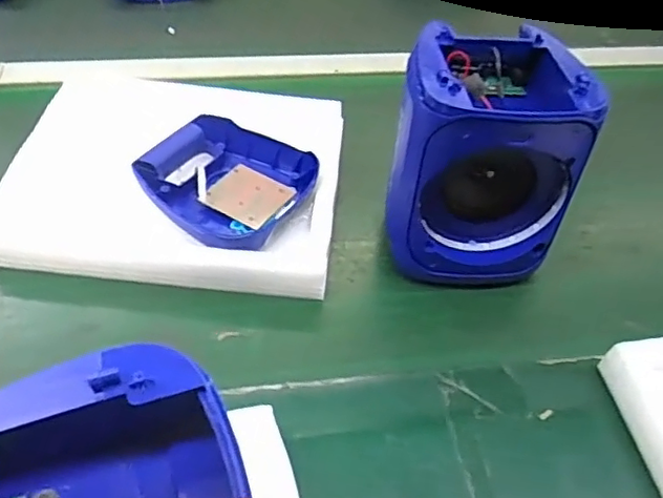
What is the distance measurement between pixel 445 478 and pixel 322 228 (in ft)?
0.916

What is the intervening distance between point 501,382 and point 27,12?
3.071 ft

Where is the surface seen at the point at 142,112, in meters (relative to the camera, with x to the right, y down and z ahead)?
(-0.239, -0.172, 0.793)

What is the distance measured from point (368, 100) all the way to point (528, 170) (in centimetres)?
31.7

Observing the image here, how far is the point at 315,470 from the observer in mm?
518

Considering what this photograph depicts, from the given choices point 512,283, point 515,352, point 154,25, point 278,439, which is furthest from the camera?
point 154,25

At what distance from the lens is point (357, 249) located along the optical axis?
2.303ft

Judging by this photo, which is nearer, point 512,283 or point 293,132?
point 512,283

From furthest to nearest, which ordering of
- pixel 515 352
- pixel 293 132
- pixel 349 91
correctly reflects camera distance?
pixel 349 91
pixel 293 132
pixel 515 352

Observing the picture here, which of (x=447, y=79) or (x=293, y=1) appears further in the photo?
(x=293, y=1)

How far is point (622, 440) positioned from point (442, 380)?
16.7 centimetres

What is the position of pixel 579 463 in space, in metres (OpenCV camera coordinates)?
(0.214, 0.185, 0.542)

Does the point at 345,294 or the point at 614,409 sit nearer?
the point at 614,409

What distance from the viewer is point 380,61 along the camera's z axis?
0.951 metres

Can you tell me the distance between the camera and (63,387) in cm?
30.4

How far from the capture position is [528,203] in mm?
645

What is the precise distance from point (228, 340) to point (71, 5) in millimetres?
727

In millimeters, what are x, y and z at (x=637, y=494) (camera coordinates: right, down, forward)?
(257, 206, 528)

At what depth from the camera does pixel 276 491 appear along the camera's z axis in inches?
18.34

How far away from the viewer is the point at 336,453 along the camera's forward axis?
0.532m

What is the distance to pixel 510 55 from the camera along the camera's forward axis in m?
0.626

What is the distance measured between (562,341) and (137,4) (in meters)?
0.854

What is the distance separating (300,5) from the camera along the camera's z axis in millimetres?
1080
